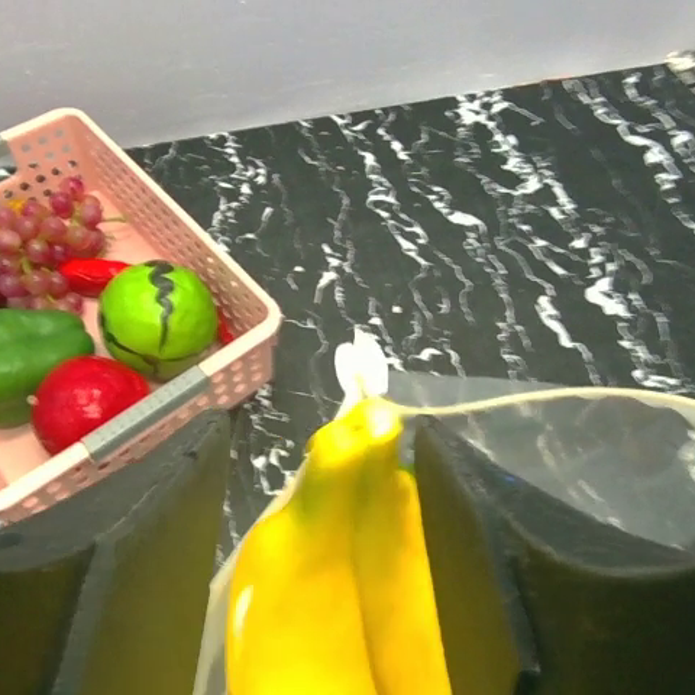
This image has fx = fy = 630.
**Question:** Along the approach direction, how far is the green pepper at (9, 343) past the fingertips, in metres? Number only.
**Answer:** 0.181

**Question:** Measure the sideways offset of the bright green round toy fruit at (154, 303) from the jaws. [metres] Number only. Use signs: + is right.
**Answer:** -0.112

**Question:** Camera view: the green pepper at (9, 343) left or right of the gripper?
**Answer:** left

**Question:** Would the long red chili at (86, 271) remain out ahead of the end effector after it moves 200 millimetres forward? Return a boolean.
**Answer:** True

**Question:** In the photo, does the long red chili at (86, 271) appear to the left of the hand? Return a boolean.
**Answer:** True

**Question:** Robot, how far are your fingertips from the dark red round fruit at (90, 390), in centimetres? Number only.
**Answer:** 27.3

